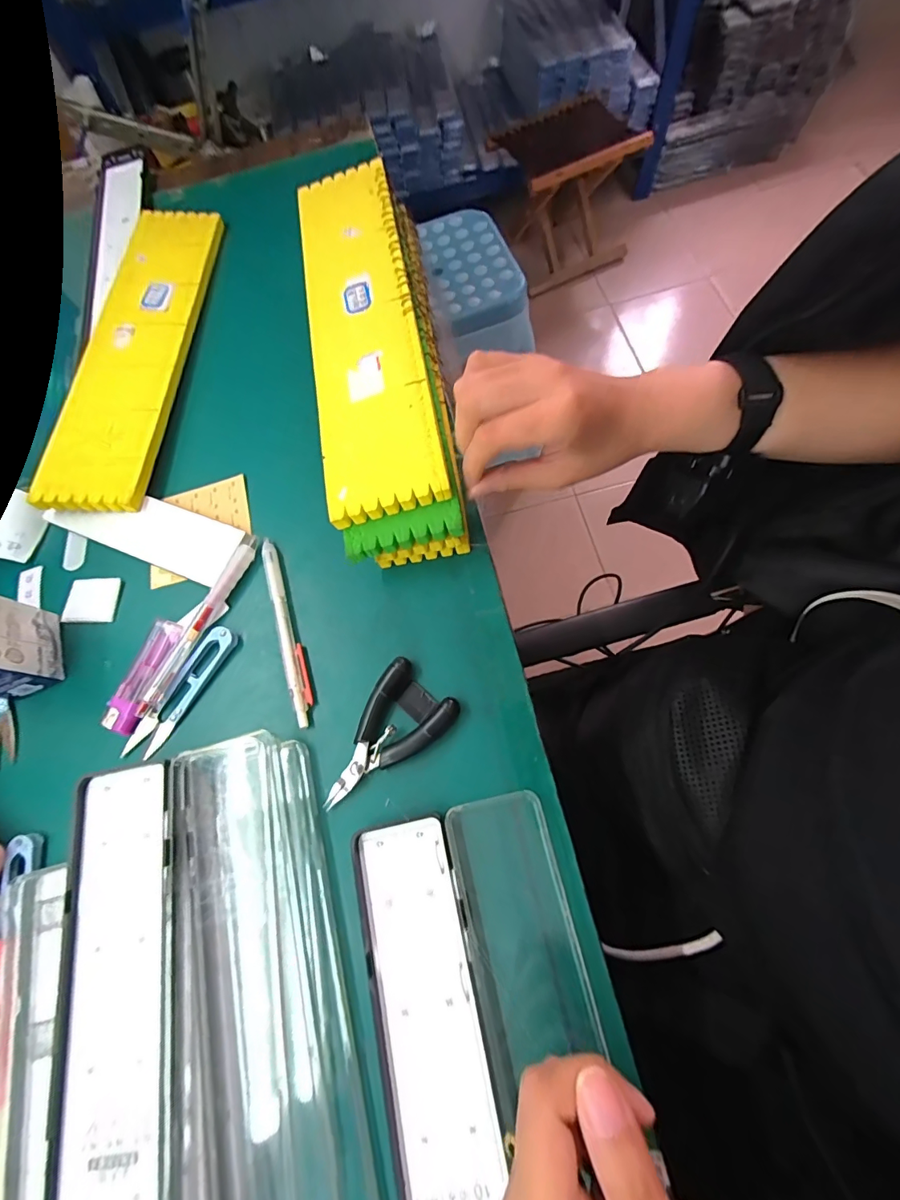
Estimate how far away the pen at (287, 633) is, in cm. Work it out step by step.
Edge pixels: (263, 540), (309, 725)
Physical span across the line of sight ≈ 13.3 cm
Span in pixels = √((309 − 263)² + (725 − 540)²) = 191 px
Focal length ≈ 460 px
Distance = focal length × physical span ÷ span in pixels = 460 × 13.3 ÷ 191 = 32.0 cm
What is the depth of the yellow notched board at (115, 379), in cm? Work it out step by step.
Edge pixels: (192, 211), (79, 512)
Physical span across the line of sight ≈ 28.5 cm
Span in pixels = √((192 − 79)² + (512 − 211)²) = 322 px
Distance = focal length × physical span ÷ span in pixels = 460 × 28.5 ÷ 322 = 40.7 cm
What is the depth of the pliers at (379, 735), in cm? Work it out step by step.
Edge pixels: (424, 691), (324, 810)
Physical span across the line of sight ≈ 9.6 cm
Span in pixels = √((424 − 324)² + (810 − 691)²) = 155 px
Distance = focal length × physical span ÷ span in pixels = 460 × 9.6 ÷ 155 = 28.5 cm
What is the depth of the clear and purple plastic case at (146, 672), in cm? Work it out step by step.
Edge pixels: (169, 621), (113, 733)
Physical span across the line of sight ≈ 8.6 cm
Span in pixels = √((169 − 113)² + (733 − 621)²) = 125 px
Distance = focal length × physical span ÷ span in pixels = 460 × 8.6 ÷ 125 = 31.6 cm
